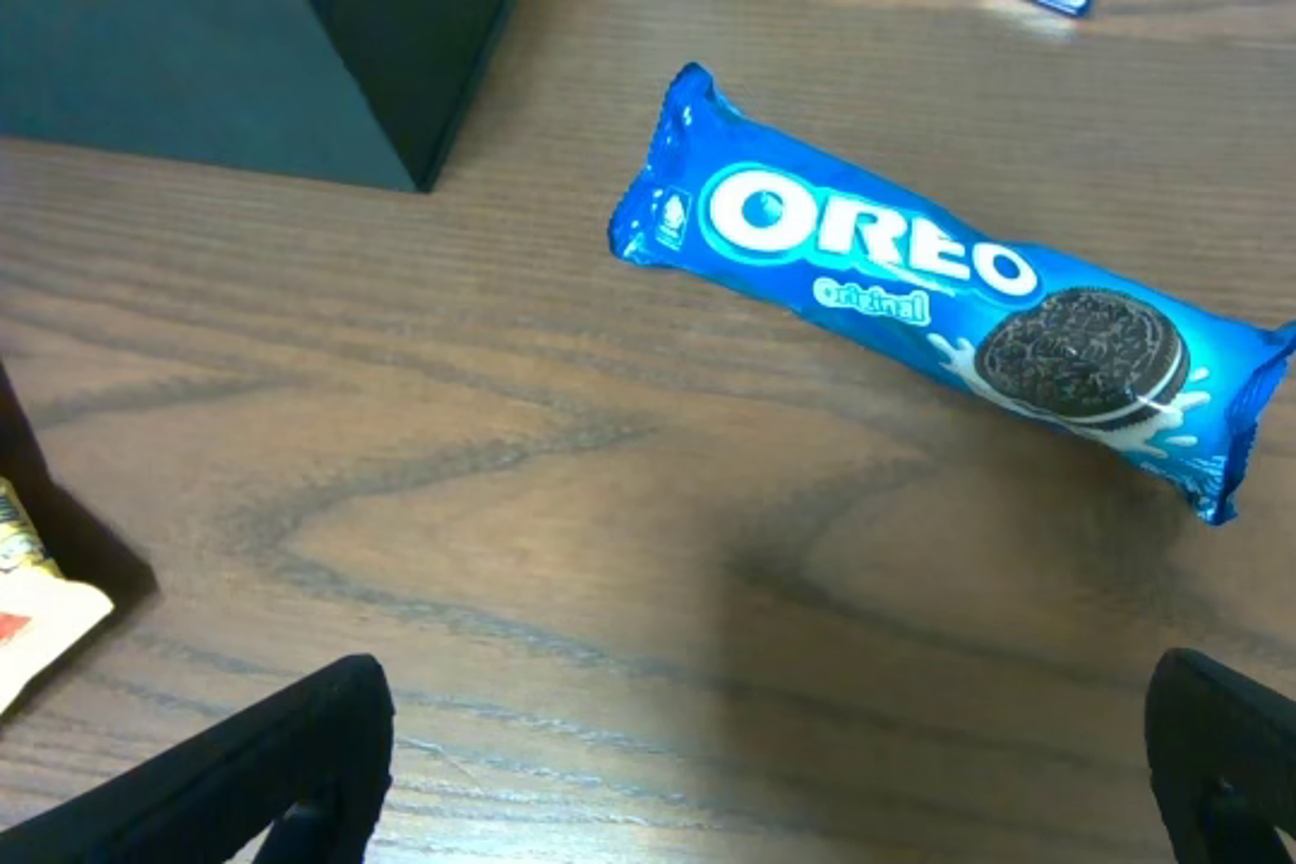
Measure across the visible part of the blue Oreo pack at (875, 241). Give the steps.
Real span ≈ 16.9 cm
Opposite edges: (654, 142), (1258, 413)
Span in the image = √((1258 − 654)² + (413 − 142)²) = 662 px
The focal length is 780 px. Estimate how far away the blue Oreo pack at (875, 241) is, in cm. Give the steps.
Distance from the camera = focal length × real span / span in the image = 780 × 16.9 / 662 = 19.9 cm
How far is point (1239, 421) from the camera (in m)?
0.184
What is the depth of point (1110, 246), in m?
0.246
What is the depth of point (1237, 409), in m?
0.183
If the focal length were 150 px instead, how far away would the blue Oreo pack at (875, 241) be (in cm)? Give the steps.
Distance from the camera = focal length × real span / span in the image = 150 × 16.9 / 662 = 3.8 cm
